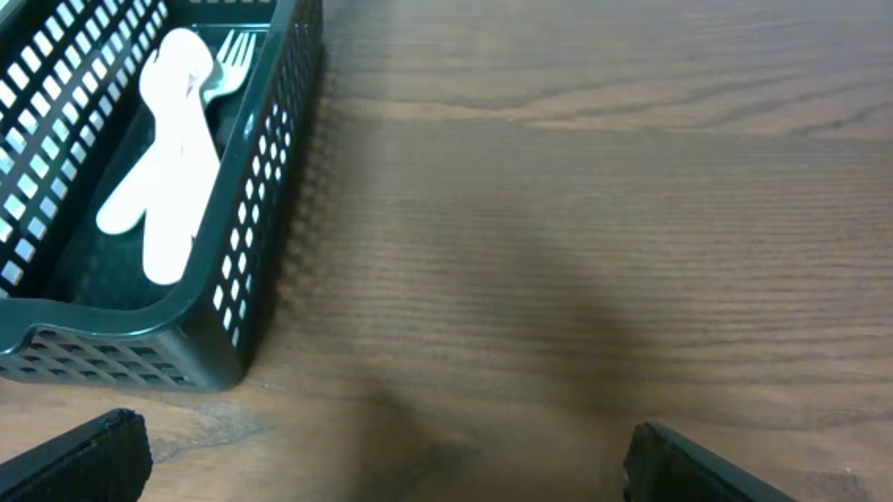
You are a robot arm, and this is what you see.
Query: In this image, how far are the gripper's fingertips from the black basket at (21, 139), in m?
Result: 0.227
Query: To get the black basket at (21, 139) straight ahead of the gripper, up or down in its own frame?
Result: up
